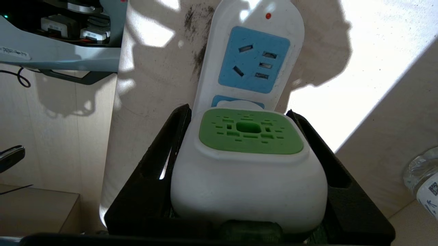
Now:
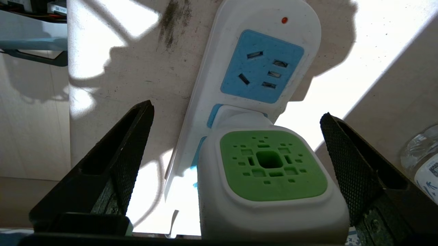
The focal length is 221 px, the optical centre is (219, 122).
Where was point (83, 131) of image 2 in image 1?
[124, 145]
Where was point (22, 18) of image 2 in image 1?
[59, 43]
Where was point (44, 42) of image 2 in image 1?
[75, 63]
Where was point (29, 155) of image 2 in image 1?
[48, 166]
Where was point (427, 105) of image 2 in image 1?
[423, 130]
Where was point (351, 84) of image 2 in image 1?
[352, 110]
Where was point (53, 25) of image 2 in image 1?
[84, 48]
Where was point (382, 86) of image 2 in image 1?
[380, 113]
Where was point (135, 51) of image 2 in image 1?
[175, 82]
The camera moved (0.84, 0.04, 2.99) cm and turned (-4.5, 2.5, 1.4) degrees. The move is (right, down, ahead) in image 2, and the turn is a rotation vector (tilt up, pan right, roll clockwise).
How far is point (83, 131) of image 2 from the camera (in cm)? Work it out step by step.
Same point in image 1: (124, 145)
Lens distortion: small
With the camera's turn undone = (124, 145) rotated by (4.5, -2.5, -1.4) degrees = (113, 130)
Disparity in x = 113 - 83 = 30 px
Pixels from centre = 113 - 219 = -106 px
Depth = (focal length * move right - pixels from centre * move ahead) / disparity = (221 * 0.84 - (-106) * 2.99) / 30 = (185.64 - (-316.94)) / 30 = 502.58 / 30 = 16.8 cm
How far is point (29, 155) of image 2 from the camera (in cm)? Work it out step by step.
Same point in image 1: (48, 166)
Lens distortion: small
With the camera's turn undone = (48, 166) rotated by (4.5, -2.5, -1.4) degrees = (35, 154)
Disparity in x = 35 - 29 = 6 px, too small to triangulate
Depth ~ 112.6 cm
